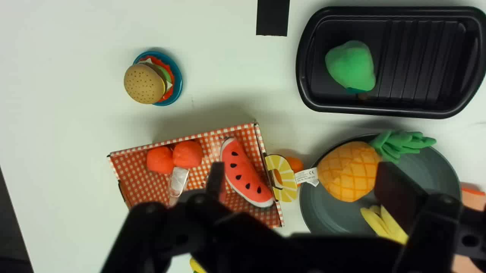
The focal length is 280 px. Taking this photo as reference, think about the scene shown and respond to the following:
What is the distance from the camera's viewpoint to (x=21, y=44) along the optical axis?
536 mm

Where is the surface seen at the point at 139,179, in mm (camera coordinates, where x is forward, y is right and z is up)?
(515, -194, -77)

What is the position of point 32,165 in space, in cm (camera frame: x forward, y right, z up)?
(64.2, -48.8, -6.4)

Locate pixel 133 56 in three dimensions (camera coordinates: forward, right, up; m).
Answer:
(0.501, -0.199, 0.147)

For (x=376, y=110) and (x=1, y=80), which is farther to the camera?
(x=1, y=80)

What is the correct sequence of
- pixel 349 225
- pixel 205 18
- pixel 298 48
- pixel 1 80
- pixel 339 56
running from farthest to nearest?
1. pixel 1 80
2. pixel 349 225
3. pixel 205 18
4. pixel 298 48
5. pixel 339 56

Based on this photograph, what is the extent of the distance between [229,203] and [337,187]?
0.684 ft

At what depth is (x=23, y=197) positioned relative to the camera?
0.69m

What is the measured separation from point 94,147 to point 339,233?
0.53 meters

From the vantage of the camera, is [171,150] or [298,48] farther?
[171,150]

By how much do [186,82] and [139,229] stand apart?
429mm

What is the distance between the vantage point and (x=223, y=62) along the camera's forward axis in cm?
47.6

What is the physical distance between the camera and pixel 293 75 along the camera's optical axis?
1.511ft

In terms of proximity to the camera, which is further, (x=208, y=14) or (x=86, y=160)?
(x=86, y=160)

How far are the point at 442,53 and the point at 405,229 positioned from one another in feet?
1.25

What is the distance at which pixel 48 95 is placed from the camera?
0.57 m

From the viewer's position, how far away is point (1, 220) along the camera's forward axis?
6.139 feet

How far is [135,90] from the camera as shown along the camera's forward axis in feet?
1.44

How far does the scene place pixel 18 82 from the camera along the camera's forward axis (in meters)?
0.57

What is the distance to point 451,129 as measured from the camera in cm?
44.2

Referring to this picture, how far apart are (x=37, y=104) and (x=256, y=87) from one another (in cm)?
46.0

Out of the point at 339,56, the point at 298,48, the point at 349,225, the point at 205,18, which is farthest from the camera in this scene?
the point at 349,225

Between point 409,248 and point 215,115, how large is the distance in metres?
0.45
